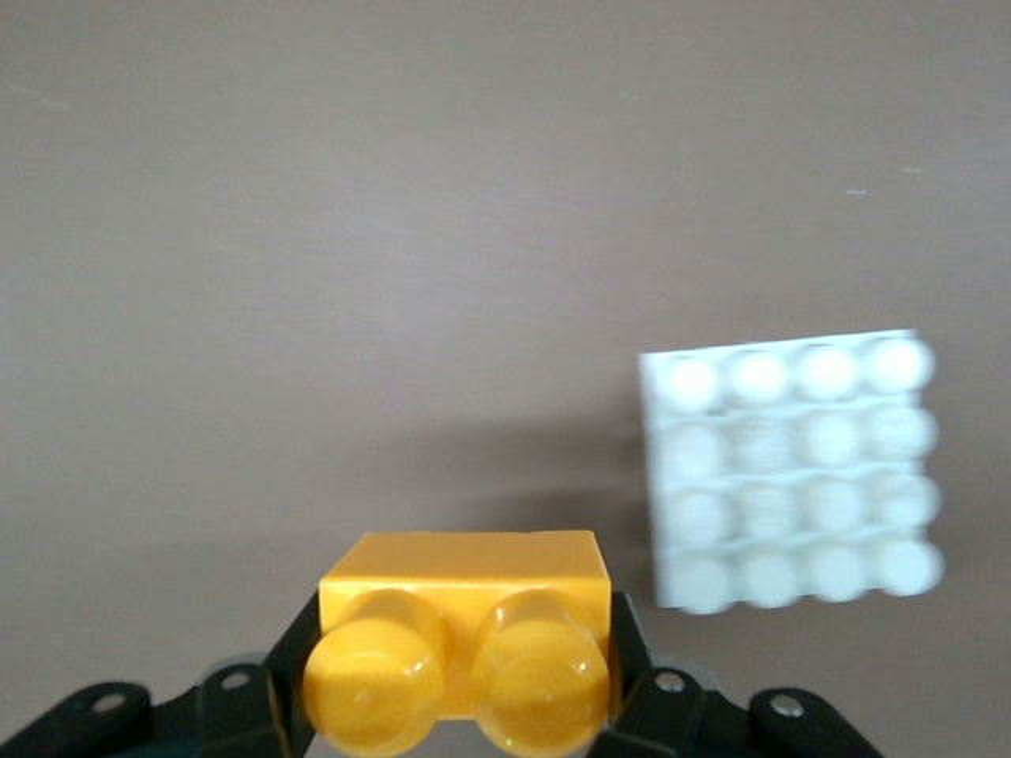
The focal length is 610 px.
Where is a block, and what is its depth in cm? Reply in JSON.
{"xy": [787, 446], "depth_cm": 28.7}
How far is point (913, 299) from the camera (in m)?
0.294
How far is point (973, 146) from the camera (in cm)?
28.7
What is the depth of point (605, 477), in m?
0.305
